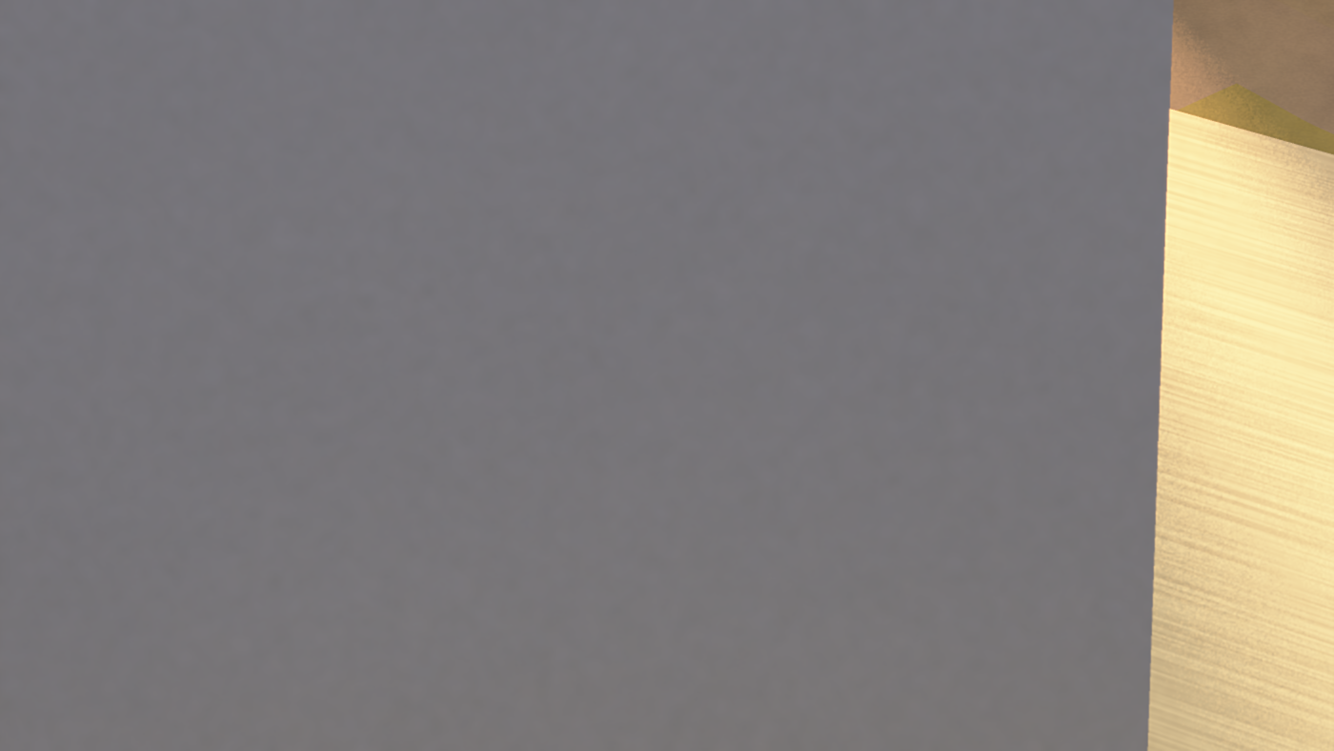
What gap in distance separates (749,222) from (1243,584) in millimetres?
170

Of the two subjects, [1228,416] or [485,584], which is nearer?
[485,584]

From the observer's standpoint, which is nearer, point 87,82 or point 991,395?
point 87,82

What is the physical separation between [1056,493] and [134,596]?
136mm

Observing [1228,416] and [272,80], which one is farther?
[1228,416]

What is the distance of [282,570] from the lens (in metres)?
0.68

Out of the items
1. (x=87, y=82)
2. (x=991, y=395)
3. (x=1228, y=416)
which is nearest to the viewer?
(x=87, y=82)

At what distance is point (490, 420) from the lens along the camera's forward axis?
67.4 centimetres

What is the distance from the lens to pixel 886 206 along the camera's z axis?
0.66 metres

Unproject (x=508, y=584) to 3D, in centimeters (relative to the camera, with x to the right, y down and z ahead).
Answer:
(-2.3, 3.1, 69.0)

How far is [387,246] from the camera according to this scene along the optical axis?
25.82 inches

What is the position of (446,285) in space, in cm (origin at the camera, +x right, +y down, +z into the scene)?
(-3.1, -1.3, 66.1)

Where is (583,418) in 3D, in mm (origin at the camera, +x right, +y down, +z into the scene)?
(-12, 6, 676)

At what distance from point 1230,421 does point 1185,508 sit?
2.8 centimetres

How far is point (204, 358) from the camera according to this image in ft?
2.17

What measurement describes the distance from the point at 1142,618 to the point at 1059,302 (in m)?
0.06

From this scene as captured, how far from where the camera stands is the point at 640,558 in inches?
27.19

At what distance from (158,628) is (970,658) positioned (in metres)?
0.12

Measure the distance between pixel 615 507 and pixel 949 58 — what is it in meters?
0.09

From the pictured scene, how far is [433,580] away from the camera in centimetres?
68.8

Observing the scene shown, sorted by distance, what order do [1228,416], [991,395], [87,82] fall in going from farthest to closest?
[1228,416] > [991,395] > [87,82]

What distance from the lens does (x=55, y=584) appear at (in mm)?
680

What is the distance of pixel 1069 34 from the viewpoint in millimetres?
651
